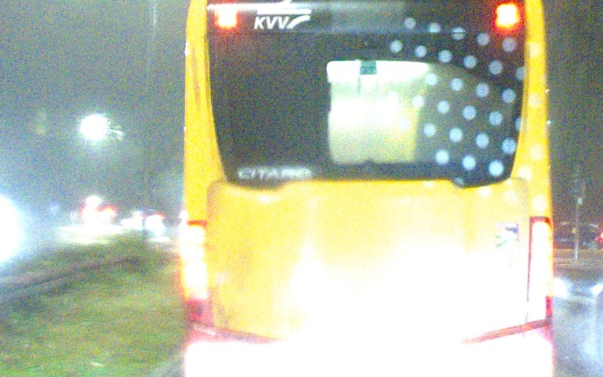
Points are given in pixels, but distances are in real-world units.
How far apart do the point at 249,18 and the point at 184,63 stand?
510mm

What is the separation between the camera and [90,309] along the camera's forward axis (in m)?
16.3

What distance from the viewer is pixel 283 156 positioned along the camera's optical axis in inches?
281

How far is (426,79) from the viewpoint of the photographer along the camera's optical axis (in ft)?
23.4

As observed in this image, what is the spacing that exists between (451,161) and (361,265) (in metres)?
0.88

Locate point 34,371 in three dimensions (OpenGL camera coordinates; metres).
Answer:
(-2.49, -1.64, -10.53)

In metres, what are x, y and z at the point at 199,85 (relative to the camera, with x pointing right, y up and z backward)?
(-0.65, 0.63, -7.20)

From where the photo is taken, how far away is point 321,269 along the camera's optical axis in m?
7.10

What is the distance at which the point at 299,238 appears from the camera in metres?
7.11

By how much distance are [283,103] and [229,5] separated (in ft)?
2.34

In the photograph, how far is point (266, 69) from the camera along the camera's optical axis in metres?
7.17

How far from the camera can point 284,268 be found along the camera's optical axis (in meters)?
7.10

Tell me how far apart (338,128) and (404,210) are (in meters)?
0.66

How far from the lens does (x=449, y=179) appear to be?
713 centimetres

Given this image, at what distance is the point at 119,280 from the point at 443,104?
1381 cm

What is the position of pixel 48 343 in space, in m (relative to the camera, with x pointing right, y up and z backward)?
(-2.76, -1.62, -12.32)

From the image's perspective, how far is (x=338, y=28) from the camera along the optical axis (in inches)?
282

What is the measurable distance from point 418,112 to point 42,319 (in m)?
7.47
